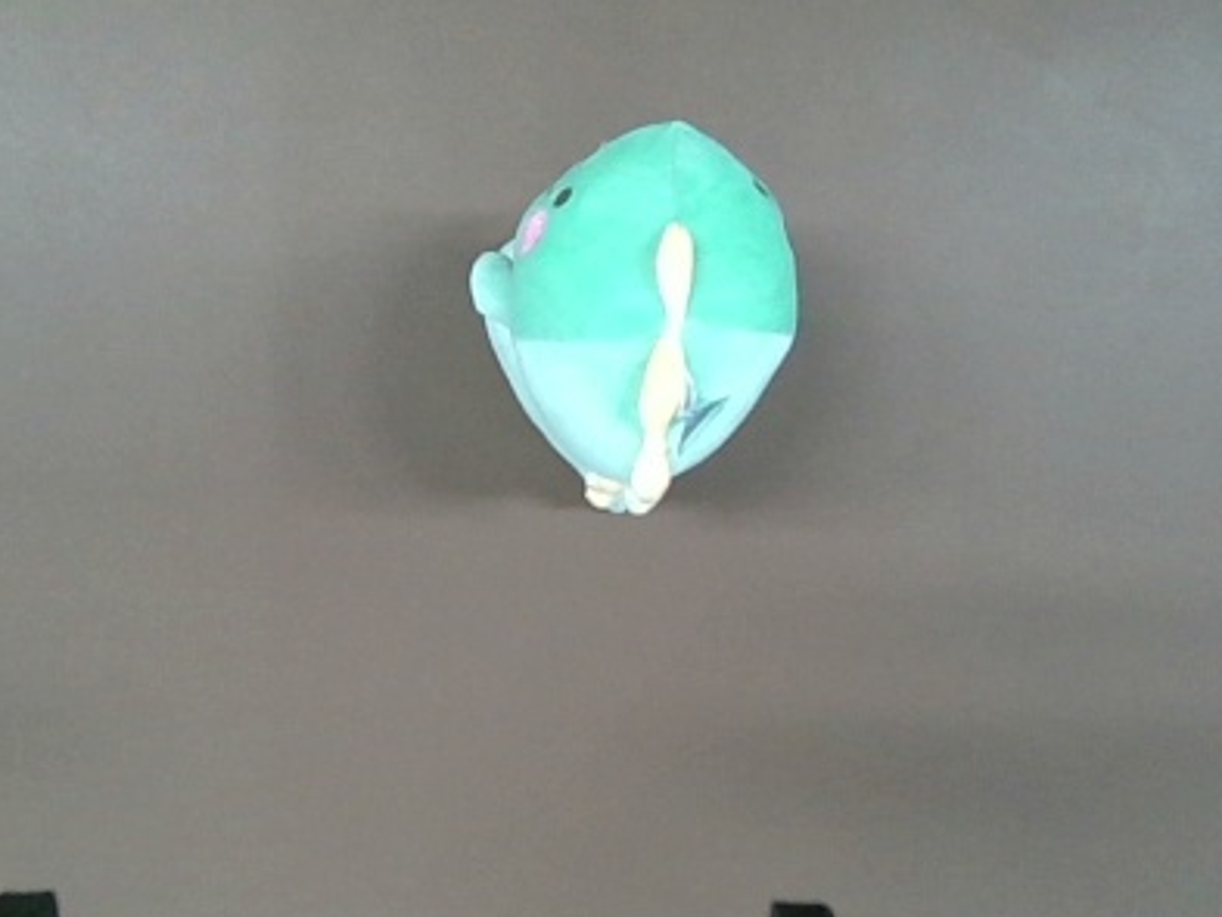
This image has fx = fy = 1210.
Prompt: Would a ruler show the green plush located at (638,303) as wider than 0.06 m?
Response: yes

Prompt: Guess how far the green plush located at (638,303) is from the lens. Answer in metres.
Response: 0.398

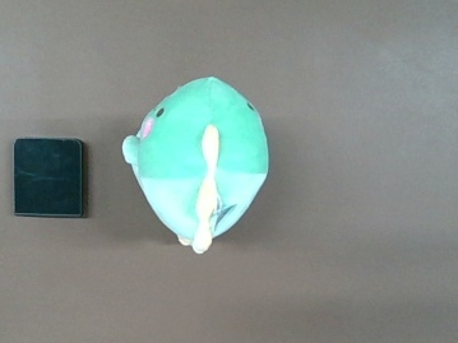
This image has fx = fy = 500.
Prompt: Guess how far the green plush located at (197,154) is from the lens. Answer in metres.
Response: 0.355

